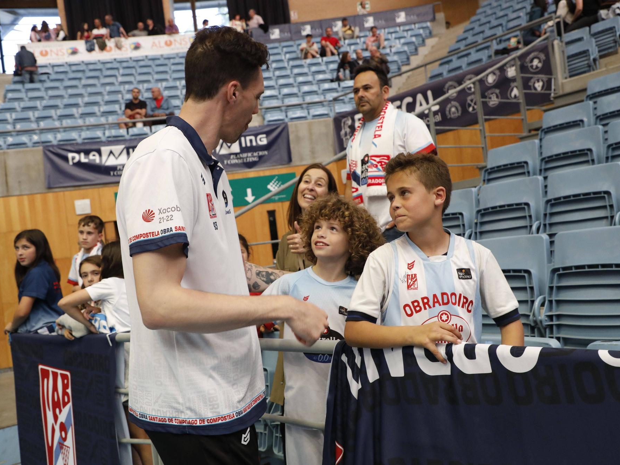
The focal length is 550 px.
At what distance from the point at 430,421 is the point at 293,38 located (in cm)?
1606

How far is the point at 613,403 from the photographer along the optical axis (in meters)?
0.99

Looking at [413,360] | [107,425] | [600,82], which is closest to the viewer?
[413,360]

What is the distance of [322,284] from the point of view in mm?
2022

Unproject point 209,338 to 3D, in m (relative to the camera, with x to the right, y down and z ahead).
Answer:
(-0.21, 0.22, 1.13)

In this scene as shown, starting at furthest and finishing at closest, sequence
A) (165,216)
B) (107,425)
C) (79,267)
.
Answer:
(79,267)
(107,425)
(165,216)

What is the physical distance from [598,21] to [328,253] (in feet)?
22.8

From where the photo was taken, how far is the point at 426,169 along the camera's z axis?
5.71ft

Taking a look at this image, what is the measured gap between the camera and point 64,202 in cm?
888

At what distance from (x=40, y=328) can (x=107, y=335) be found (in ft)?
3.66

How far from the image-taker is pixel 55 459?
8.77ft

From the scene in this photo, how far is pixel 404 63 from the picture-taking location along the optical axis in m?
13.5

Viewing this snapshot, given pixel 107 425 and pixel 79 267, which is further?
pixel 79 267

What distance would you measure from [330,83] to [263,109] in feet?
7.36

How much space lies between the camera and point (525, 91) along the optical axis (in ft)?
20.5

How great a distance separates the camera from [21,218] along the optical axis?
8.67 m

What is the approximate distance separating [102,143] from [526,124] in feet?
20.8

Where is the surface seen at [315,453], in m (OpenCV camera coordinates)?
(0.02, 0.72, 1.79)

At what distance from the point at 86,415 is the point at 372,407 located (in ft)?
5.59

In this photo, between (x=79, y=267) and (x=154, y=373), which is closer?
(x=154, y=373)

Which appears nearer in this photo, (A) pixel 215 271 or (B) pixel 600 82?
(A) pixel 215 271

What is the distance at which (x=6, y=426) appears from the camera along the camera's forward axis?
5.27 meters

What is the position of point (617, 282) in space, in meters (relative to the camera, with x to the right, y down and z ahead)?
(1.57, 0.26, 2.83)
